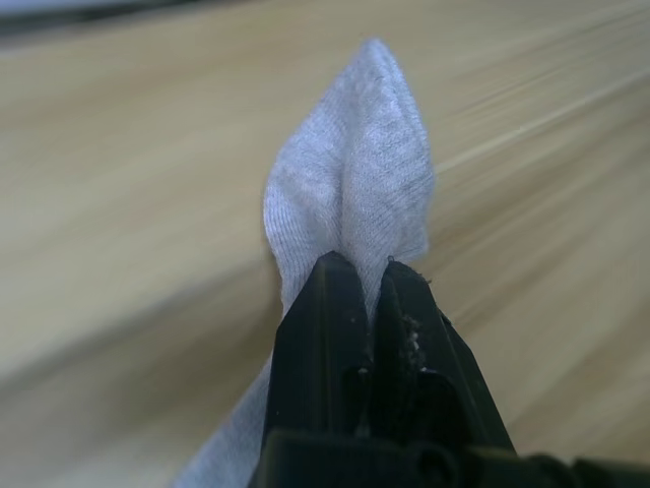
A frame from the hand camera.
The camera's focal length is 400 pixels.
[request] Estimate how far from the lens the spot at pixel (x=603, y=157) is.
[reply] It's 195mm away.
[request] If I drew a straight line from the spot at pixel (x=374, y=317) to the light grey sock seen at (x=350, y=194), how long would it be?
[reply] The distance is about 28mm.
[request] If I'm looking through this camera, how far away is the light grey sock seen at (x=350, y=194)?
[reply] Approximately 89mm.
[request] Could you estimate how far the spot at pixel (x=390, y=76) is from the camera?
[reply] Close to 101mm.
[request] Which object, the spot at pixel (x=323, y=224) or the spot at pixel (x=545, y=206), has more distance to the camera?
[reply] the spot at pixel (x=545, y=206)
